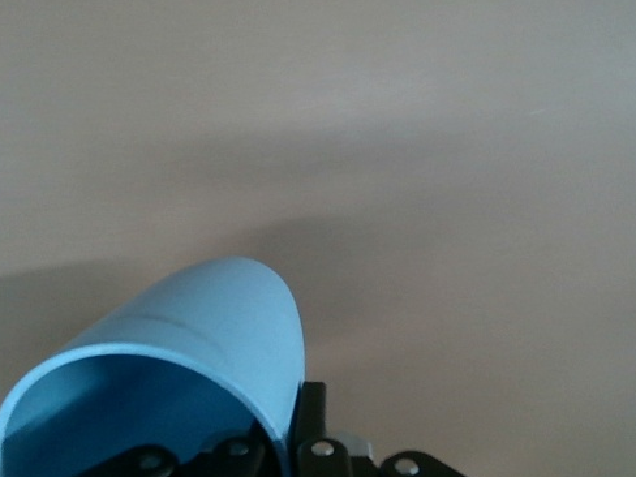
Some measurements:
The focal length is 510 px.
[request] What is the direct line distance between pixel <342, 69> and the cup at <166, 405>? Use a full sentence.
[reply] Between pixel <342, 69> and the cup at <166, 405>, the distance is 9.0 inches.
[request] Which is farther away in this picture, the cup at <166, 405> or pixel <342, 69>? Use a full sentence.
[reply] As for the cup at <166, 405> and pixel <342, 69>, the farther away is pixel <342, 69>.
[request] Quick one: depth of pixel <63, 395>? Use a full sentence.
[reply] In camera coordinates, pixel <63, 395> has a depth of 6.0 inches.
